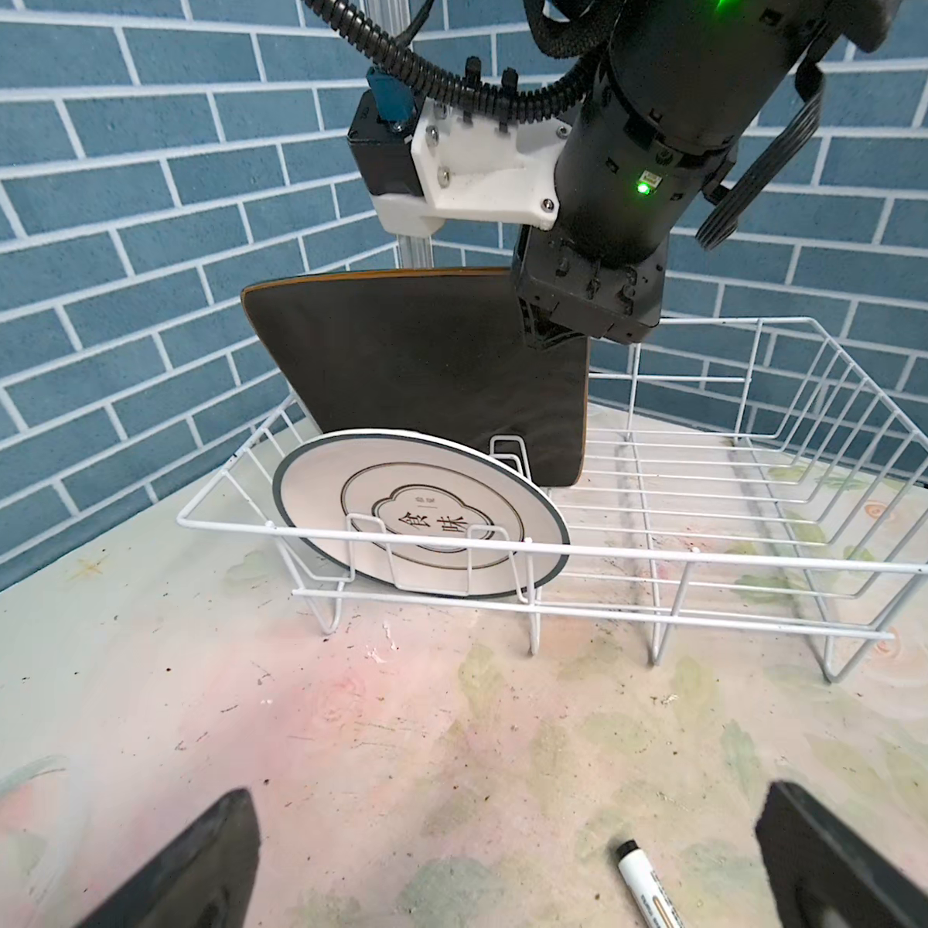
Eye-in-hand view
<question>Turning the camera which way, left or right, would succeed in moving the marker near (x=638, y=875) toward the centre of the frame?
a) left
b) right</question>
<answer>b)</answer>
<question>If you push the marker near (x=638, y=875) sideways from its right side, as seen from the camera, does it move toward the gripper or away from the gripper?
a) away from the gripper
b) toward the gripper</question>
<answer>b)</answer>
